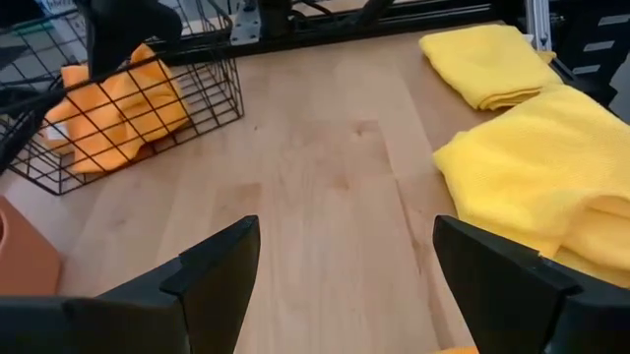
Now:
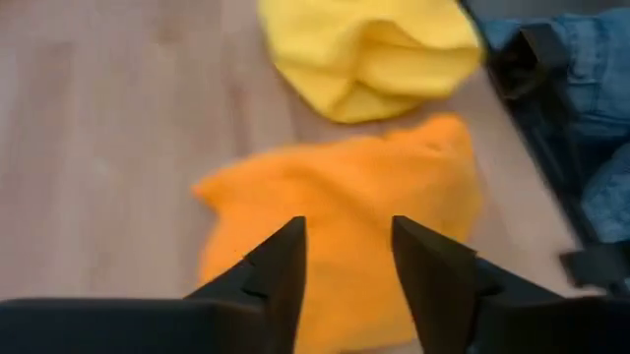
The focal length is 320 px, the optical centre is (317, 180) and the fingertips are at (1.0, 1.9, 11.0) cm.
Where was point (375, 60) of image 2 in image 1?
[590, 228]
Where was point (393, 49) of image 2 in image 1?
[617, 221]
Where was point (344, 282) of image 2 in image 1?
out of view
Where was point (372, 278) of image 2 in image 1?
out of view
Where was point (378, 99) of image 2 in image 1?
[590, 267]
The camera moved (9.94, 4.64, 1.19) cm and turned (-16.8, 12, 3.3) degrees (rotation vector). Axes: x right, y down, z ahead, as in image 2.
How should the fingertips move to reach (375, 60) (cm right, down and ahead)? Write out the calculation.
In image 1: (590, 228)
Lens distortion: small
With the camera's turn undone = (590, 228) rotated by (16.8, -12, -3.3) degrees = (491, 121)
Disparity in x = 491 − 375 = 116 px
Pixels from centre = 491 − 317 = 174 px
Depth = (focal length × move right − pixels from centre × move ahead) / disparity = (320 × 9.94 − 174 × 1.19) / 116 = (3180.8 − 207.06) / 116 = 2973.74 / 116 = 25.6 cm
Right of the camera = (x − centre x) × depth / focal length = (375 − 317) × 25.6 / 320 = 4.6 cm
Down from the camera = (y − centre y) × depth / focal length = (60 − 180) × 25.6 / 320 = -9.6 cm
From the fingertips = (right, down, depth) − fingertips = (4.6, -9.6, 25.6) − (1.0, 1.9, 11.0) = (3.6, -11.5, 14.6) cm
Between the fingers? no
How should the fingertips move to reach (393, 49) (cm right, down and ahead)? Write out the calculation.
In image 1: (617, 221)
Lens distortion: small
With the camera's turn undone = (617, 221) rotated by (16.8, -12, -3.3) degrees = (512, 114)
Disparity in x = 512 − 393 = 119 px
Pixels from centre = 512 − 317 = 195 px
Depth = (focal length × move right − pixels from centre × move ahead) / disparity = (320 × 9.94 − 195 × 1.19) / 119 = (3180.8 − 232.05) / 119 = 2948.75 / 119 = 24.8 cm
Right of the camera = (x − centre x) × depth / focal length = (393 − 317) × 24.8 / 320 = 5.9 cm
Down from the camera = (y − centre y) × depth / focal length = (49 − 180) × 24.8 / 320 = -10.2 cm
From the fingertips = (right, down, depth) − fingertips = (5.9, -10.2, 24.8) − (1.0, 1.9, 11.0) = (4.9, -12.1, 13.8) cm
Between the fingers? no
